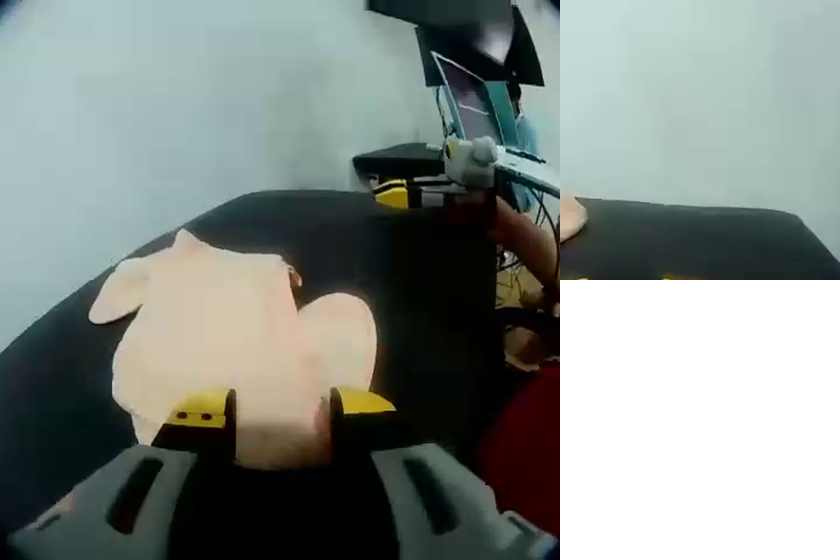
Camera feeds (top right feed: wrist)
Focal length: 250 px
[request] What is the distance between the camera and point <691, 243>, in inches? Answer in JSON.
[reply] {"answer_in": 12.8}
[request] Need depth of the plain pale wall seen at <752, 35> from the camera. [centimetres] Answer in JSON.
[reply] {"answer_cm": 61.5}
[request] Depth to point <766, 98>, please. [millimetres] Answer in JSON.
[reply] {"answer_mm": 602}
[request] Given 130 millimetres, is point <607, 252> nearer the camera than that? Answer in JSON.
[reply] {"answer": false}
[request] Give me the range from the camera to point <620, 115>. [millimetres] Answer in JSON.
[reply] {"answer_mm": 662}
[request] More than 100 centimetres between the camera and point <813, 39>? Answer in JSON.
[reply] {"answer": false}
